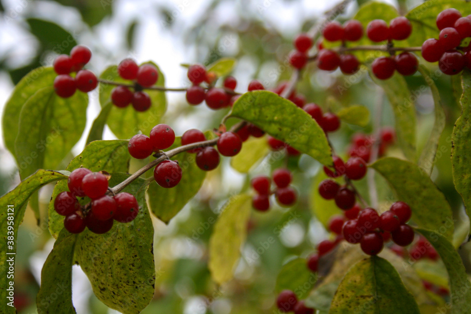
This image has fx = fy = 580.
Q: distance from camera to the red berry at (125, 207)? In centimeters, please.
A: About 14.1 cm
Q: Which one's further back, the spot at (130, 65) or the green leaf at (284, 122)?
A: The spot at (130, 65)
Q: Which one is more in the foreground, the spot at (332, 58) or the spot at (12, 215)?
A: The spot at (12, 215)
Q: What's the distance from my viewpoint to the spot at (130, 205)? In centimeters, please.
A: About 14.1 cm
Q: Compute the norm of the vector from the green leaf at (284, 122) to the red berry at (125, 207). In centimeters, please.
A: About 4.9 cm
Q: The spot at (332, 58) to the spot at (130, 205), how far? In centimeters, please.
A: About 10.1 cm
